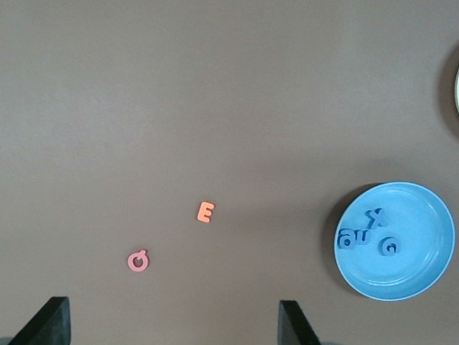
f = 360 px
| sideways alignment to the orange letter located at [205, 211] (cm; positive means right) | 2 |
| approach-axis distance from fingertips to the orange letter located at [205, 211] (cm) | 41 |
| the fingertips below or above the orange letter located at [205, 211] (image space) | below |
